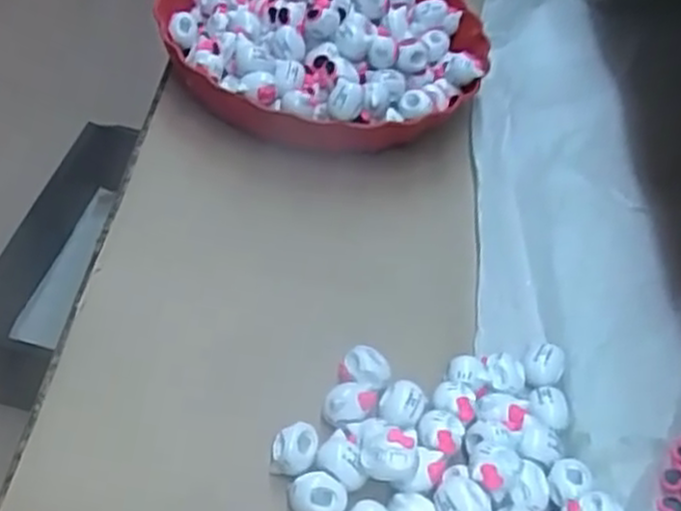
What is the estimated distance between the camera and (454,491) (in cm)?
34.4

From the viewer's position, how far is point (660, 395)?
415 mm

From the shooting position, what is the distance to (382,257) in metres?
0.488

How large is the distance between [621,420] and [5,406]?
97.0 centimetres

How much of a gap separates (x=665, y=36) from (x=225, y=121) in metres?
0.350

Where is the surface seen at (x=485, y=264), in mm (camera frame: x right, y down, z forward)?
(89, 6, 492)

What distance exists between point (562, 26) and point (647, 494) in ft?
1.368

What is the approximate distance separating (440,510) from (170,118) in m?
0.328

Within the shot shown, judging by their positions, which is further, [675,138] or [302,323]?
[675,138]

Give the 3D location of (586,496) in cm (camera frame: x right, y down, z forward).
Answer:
(11.1, 11.0, 36.3)

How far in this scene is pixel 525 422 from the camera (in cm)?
39.4

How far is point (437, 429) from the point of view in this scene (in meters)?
0.376

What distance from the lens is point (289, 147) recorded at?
0.526 metres

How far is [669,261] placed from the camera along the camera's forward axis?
1.602 feet

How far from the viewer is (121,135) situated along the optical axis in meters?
1.312

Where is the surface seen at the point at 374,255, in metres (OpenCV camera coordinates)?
(0.021, 0.000, 0.487)

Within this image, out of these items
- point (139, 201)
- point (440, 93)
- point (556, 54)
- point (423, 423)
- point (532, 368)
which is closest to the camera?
point (423, 423)

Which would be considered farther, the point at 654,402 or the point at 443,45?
the point at 443,45

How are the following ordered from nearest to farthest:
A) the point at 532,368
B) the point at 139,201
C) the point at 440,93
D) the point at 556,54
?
1. the point at 532,368
2. the point at 139,201
3. the point at 440,93
4. the point at 556,54

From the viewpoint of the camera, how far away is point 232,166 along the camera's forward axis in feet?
1.695

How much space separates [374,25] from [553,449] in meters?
0.298

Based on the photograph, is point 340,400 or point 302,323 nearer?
point 340,400

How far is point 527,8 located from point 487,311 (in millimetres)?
322
